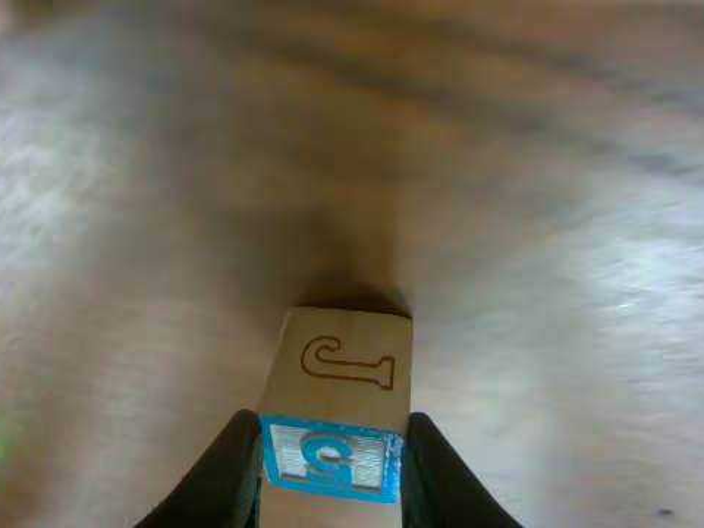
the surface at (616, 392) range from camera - 120 mm.
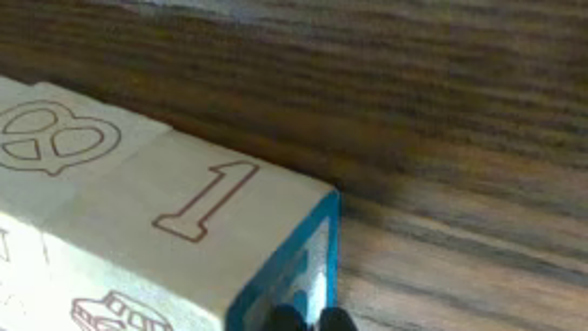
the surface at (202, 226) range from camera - 97 mm.
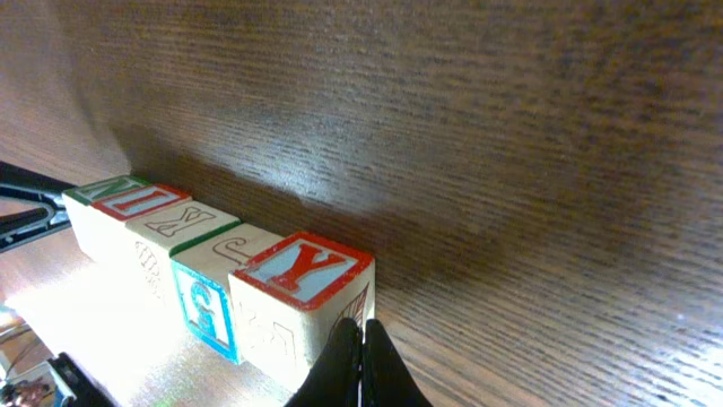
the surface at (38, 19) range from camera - 188 mm.
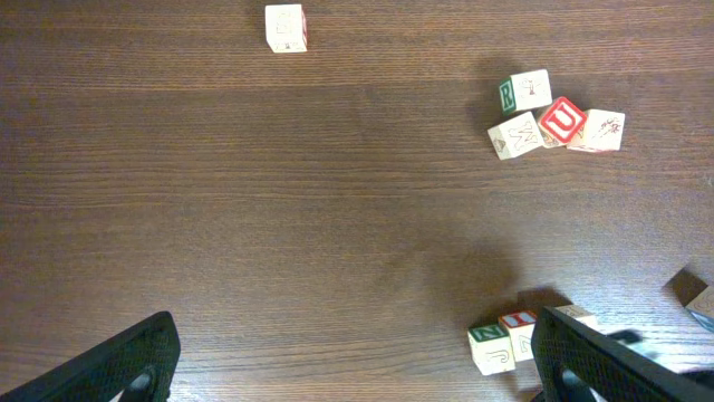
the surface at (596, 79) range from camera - 332 mm.
